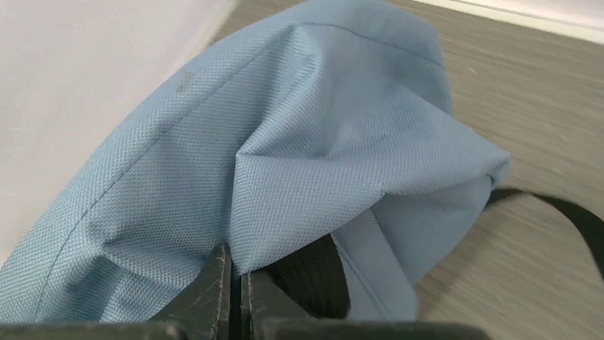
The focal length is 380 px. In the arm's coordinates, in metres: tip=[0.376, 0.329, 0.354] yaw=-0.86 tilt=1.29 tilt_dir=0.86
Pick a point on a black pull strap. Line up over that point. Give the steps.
Black pull strap: at (599, 235)
Spot straight below the gripper: (237, 257)
Gap right in the image ≈ 0.217 m
Gap up in the image ≈ 0.079 m
Image right, in the arm's axes = (cos(yaw), sin(yaw)) = (cos(-0.86), sin(-0.86)) = (0.652, -0.758)
Image up, in the arm's axes = (-sin(yaw), cos(yaw)) = (0.758, 0.652)
Move = gap right × image right + gap up × image up = 0.217 × (0.652, -0.758) + 0.079 × (0.758, 0.652) = (0.201, -0.113) m
Target = tip + move = (0.376, 0.329) + (0.201, -0.113) = (0.577, 0.216) m
Length of the move = √(0.201² + (-0.113)²) = 0.231 m
Lined up to begin with (within 0.02 m)? 0.231 ≥ 0.02, so no
